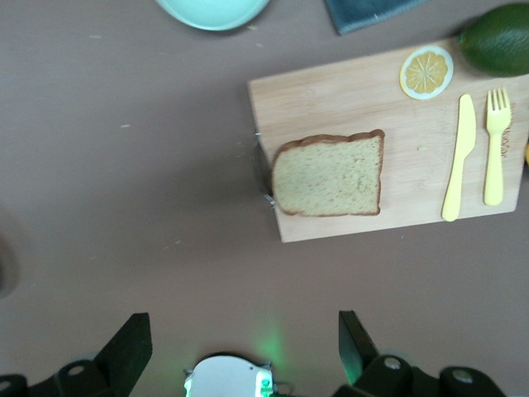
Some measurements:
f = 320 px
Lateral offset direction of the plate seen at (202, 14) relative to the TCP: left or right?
Left.

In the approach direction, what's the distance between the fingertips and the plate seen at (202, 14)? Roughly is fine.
20 centimetres.

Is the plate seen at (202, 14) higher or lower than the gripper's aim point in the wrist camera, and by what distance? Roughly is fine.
Up: 24 centimetres.

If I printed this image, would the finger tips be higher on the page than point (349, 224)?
No.

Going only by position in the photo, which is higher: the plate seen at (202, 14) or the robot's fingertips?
The plate seen at (202, 14).

